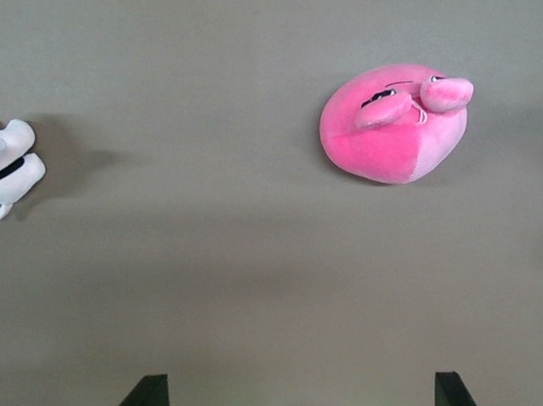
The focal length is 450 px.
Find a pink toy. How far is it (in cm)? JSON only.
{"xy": [393, 121], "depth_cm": 50.2}
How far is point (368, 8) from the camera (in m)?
0.620
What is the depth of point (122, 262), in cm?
69.5
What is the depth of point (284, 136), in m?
0.656
